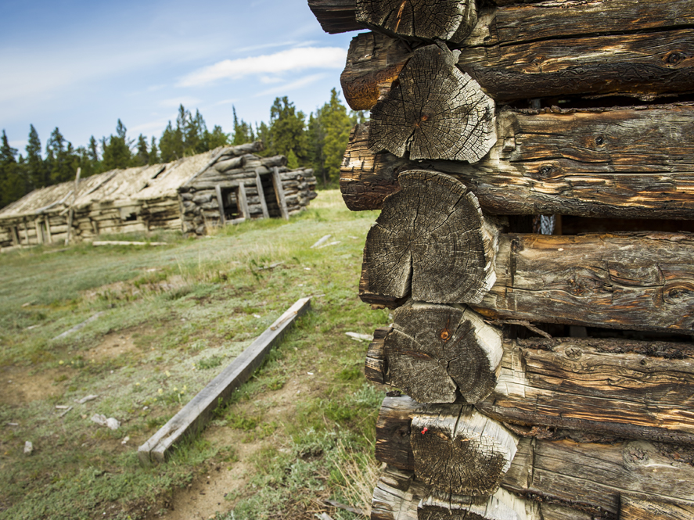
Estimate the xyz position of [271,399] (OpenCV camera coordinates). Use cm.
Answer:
(-75, 140, 414)

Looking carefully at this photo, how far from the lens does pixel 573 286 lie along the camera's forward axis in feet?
6.30

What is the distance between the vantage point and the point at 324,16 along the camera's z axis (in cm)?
223

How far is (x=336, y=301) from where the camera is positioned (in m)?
6.44

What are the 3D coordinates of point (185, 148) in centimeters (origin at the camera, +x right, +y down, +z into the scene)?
(-1601, -1104, 4065)

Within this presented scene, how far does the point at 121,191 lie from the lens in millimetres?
18338

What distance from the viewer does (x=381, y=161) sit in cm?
209

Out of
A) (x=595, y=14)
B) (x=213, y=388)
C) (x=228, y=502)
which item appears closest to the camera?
(x=595, y=14)

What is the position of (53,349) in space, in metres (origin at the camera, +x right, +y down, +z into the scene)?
(-4.17, 1.27, 5.80)

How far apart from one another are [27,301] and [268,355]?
6747mm

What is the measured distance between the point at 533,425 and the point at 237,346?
3.91 metres

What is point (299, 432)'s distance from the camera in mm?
3567

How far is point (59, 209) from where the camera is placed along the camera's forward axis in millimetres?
19823

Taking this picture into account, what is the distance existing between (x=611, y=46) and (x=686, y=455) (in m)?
1.83

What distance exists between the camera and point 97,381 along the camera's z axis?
15.8 feet

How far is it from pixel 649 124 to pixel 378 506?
2241mm

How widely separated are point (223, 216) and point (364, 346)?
1326 cm

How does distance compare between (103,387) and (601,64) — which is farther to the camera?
(103,387)

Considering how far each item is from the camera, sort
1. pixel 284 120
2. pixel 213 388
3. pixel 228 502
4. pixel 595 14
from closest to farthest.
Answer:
pixel 595 14
pixel 228 502
pixel 213 388
pixel 284 120

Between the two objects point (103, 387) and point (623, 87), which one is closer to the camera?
point (623, 87)

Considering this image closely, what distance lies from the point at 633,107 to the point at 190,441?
3808mm

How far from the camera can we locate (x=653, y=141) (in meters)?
1.80

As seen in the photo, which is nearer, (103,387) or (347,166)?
(347,166)
